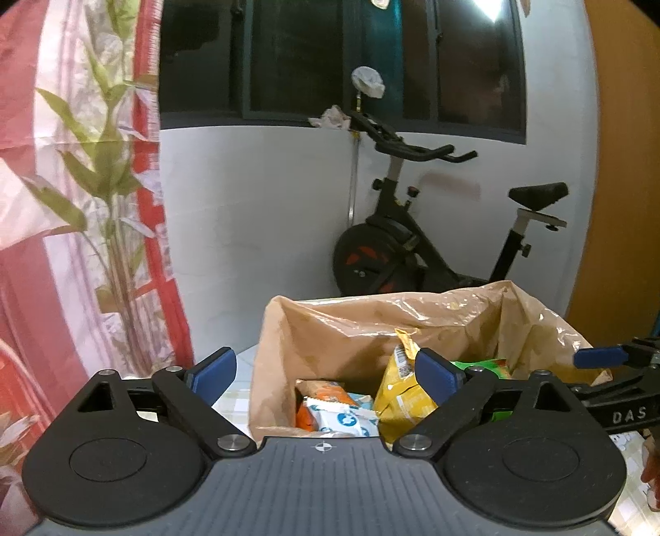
Measured from the camera, is the surface at (295, 312) farther than the surface at (239, 303)? Answer yes or no.
Answer: No
Tell me the distance from the viewpoint to the surface at (193, 246).
Answer: From where the picture was taken, the surface at (193, 246) is about 104.5 centimetres away.
Estimate, in the real 3D scene, the distance from the surface at (571, 271) to the surface at (490, 135).
Answer: The surface at (490, 135) lies at a distance from the surface at (571, 271) of about 71.4 centimetres.
What distance is the surface at (571, 271) from the camera at?
Answer: The camera depth at the surface at (571, 271) is 101.9 centimetres.
Which has the lower depth value, the surface at (290, 45) or the surface at (117, 256)?
Answer: Comparing the surface at (290, 45) and the surface at (117, 256), the smaller distance from the camera belongs to the surface at (117, 256).
Can you estimate how far the surface at (290, 45) is from the surface at (239, 303)?
Answer: Measured point to point, the surface at (239, 303) and the surface at (290, 45) are 135.6 centimetres apart.
From this vantage point, how far off is the surface at (490, 135)?
Answer: The surface at (490, 135) is at a depth of 117.3 centimetres.
